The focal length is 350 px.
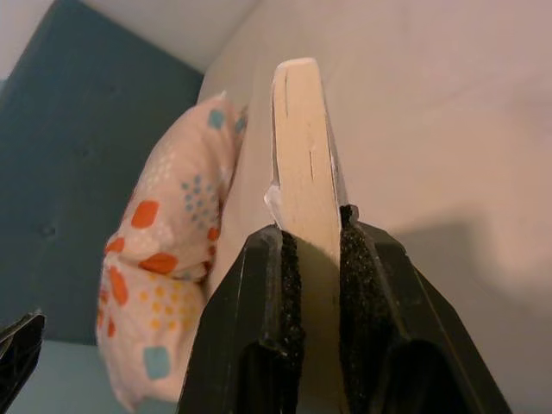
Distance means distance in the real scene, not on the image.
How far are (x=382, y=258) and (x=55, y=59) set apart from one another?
109.5cm

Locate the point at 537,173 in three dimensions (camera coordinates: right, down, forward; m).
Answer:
(0.194, -0.023, 0.255)

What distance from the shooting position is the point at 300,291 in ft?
0.252

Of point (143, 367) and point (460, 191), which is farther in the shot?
point (143, 367)

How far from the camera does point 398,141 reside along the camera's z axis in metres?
0.378

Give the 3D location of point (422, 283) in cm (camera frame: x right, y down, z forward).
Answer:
(2.8, 1.5, 6.7)

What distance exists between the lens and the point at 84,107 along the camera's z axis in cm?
91.1

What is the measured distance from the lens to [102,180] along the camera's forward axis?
89.5cm

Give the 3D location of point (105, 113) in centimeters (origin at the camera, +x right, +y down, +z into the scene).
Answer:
(-46.1, -24.8, 93.6)

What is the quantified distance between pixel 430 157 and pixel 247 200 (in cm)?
35.6

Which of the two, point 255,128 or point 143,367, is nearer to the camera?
point 143,367

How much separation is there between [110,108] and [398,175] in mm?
859

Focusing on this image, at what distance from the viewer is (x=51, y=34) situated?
909 mm

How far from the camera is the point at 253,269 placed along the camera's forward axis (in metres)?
0.071

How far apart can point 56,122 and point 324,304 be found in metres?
0.995

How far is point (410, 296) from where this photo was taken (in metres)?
0.064

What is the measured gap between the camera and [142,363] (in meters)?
0.541

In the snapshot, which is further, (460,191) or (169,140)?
(169,140)

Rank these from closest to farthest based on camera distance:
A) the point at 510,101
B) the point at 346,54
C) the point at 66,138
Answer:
the point at 510,101 → the point at 346,54 → the point at 66,138

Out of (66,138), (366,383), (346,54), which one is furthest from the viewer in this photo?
(66,138)

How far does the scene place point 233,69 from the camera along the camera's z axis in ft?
3.035

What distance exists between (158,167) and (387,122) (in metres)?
0.453

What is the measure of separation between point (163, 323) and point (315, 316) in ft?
1.743
